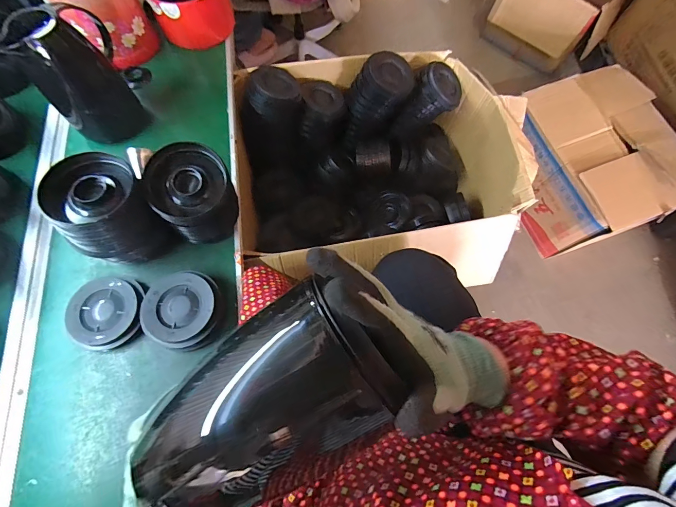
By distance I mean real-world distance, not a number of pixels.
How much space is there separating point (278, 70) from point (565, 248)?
125.5 cm

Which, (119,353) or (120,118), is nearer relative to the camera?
(119,353)

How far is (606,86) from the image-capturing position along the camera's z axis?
1.247 m

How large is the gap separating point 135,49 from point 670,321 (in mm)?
2065

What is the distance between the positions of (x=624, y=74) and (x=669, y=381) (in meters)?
1.460

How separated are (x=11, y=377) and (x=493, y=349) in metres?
0.690

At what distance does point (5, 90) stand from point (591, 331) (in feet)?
6.324

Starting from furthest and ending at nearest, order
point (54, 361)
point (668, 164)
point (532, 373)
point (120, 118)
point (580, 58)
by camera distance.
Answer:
point (580, 58) → point (668, 164) → point (120, 118) → point (54, 361) → point (532, 373)

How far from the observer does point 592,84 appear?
126.7 centimetres

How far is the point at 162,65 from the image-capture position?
32.79 inches

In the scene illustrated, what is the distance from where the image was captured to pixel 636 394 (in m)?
0.261

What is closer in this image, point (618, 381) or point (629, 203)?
point (618, 381)

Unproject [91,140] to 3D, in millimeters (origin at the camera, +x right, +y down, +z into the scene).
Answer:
(-499, -229, 659)

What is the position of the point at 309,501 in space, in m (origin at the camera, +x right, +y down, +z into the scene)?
(-0.032, 0.280, 0.367)

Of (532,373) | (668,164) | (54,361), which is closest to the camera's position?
(532,373)

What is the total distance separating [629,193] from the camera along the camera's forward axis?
121.2 cm

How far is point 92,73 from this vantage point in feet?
1.902

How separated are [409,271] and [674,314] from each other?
4.988 ft

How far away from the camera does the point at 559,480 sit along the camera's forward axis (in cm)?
22.3

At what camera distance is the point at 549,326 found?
1284 millimetres

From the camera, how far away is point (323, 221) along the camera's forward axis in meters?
0.905

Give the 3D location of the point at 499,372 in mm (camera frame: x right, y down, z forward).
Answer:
(136, 100, 273)
